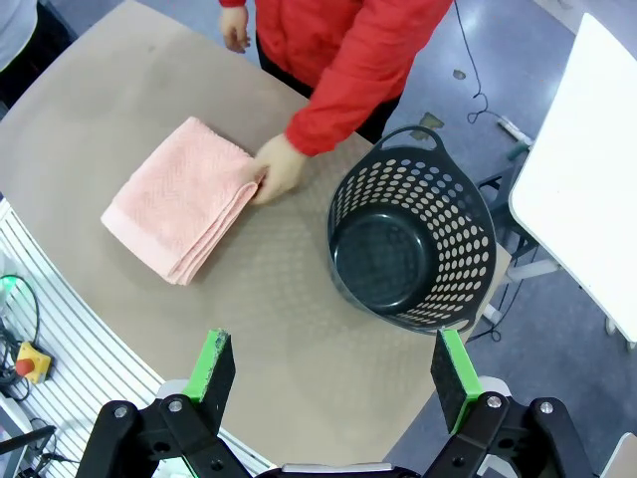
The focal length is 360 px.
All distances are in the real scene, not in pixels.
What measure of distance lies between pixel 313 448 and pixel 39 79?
1.090 metres

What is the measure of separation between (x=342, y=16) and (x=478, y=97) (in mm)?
1672

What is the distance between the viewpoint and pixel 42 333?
0.682 metres

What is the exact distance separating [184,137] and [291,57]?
0.278 m

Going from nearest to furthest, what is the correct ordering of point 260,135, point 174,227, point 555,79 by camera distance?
point 174,227 < point 260,135 < point 555,79

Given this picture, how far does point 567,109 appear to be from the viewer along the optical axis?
80.6 cm

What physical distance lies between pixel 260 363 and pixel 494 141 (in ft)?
5.832

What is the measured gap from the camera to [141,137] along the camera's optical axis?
65.9cm

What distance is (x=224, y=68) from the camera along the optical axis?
711mm

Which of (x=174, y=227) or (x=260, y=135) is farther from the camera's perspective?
(x=260, y=135)

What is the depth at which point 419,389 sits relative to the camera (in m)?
0.611

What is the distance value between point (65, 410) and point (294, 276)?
0.670 m

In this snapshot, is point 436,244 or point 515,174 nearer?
point 436,244

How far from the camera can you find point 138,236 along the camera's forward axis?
557 millimetres

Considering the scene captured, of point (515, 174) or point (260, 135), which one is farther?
point (515, 174)

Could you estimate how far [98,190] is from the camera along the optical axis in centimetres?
62.8

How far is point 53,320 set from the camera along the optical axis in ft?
2.272

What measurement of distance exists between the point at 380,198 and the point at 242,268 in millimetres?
271

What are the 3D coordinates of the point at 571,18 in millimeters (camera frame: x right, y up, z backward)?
(2081, 1878, -2002)

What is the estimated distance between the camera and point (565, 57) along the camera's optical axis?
2.049 meters

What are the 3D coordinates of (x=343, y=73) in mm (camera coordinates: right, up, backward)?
(35, 256, -493)

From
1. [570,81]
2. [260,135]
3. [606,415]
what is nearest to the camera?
[260,135]

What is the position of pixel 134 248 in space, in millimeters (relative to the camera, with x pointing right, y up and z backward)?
(-312, -5, -553)
